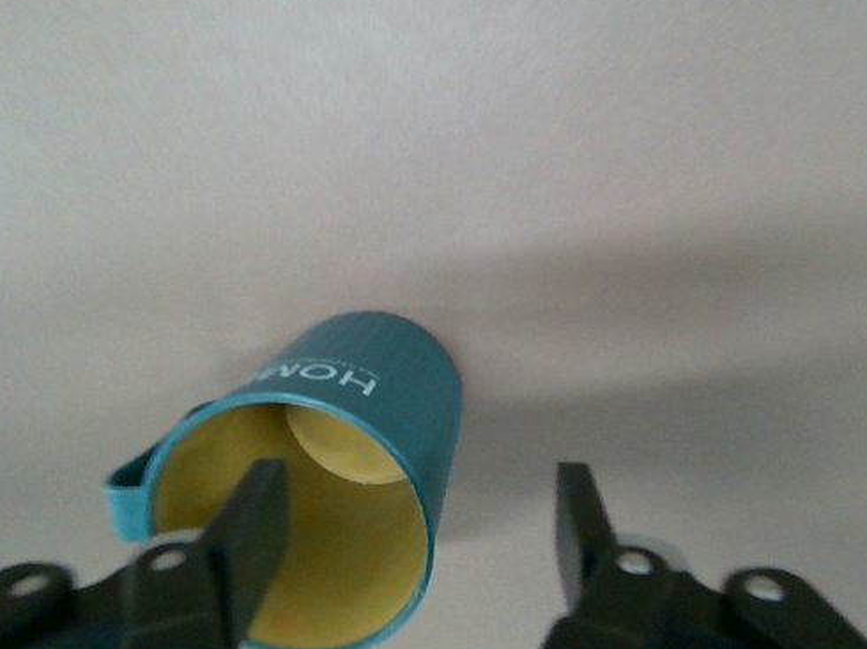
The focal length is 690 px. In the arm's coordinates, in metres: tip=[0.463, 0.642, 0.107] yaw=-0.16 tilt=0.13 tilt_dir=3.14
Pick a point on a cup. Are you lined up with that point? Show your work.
Cup: pixel (358, 405)
Going straight down, the gripper lands at: (477, 358)
Offset right in the image ≈ -0.023 m
Offset up in the image ≈ 0.011 m, after correcting for the viewing angle (in raw pixels, the point is below the landing spot)
Image right, in the arm's axes = (cos(yaw), sin(yaw)) = (cos(-0.16), sin(-0.16)) = (0.987, -0.159)
Image up, in the arm's axes = (-sin(yaw), cos(yaw)) = (0.159, 0.987)
Move = offset right * image right + offset up * image up = -0.023 * (0.987, -0.159) + 0.011 * (0.159, 0.987) = (-0.021, 0.015) m
Target = tip + move = (0.463, 0.642) + (-0.021, 0.015) = (0.442, 0.657) m
Distance to move = sqrt((-0.021)^2 + 0.015^2) = 0.026 m
Lined up (within 0.02 m)? 0.026 >= 0.02, so no
